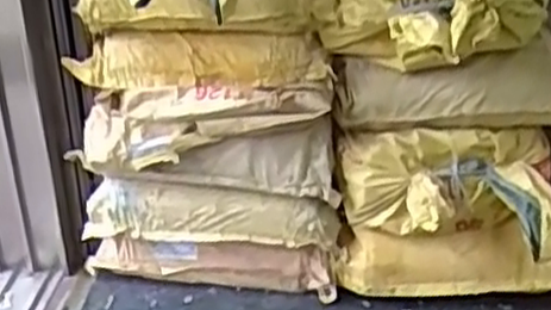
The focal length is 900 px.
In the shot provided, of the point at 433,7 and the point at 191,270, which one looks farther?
the point at 191,270

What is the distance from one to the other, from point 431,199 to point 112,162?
1.864ft

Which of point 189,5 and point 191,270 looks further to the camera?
point 191,270

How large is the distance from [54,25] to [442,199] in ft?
2.379

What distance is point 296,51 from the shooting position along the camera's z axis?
1.505m

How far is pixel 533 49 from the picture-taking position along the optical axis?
1.486 meters

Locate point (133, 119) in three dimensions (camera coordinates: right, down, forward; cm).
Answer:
(-24.5, -6.1, 154.8)

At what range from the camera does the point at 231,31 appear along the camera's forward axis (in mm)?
1438

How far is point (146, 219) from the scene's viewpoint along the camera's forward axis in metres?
1.660

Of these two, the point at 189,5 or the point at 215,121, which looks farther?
the point at 215,121

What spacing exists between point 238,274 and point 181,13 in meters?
0.571

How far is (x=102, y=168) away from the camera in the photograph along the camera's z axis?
5.375 feet

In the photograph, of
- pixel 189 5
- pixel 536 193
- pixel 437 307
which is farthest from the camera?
pixel 437 307

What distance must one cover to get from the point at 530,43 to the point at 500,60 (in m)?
0.055

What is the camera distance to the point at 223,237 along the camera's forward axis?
5.511 feet

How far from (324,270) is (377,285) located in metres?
0.103

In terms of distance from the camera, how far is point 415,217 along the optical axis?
151.0 cm

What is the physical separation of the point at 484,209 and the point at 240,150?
1.485 feet

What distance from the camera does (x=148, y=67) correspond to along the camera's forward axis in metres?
1.587

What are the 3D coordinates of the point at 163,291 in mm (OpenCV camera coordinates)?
(-221, 269, 1777)

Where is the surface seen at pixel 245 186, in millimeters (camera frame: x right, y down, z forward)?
(-54, 57, 1623)

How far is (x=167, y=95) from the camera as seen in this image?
1.534m

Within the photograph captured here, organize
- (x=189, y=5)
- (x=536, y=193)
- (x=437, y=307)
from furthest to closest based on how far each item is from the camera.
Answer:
(x=437, y=307)
(x=536, y=193)
(x=189, y=5)
